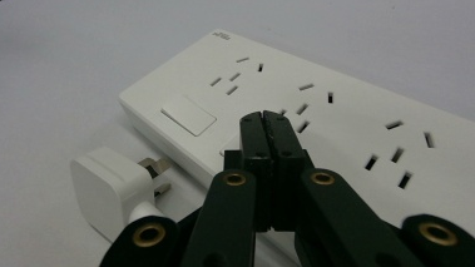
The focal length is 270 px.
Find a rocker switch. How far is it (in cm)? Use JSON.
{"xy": [187, 114], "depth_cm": 13.5}
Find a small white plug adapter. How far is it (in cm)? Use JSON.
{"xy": [108, 187], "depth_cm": 10.3}
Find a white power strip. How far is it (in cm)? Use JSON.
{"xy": [350, 112], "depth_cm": 12.4}
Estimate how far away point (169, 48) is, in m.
0.226
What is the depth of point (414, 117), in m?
0.117
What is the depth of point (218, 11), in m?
0.259
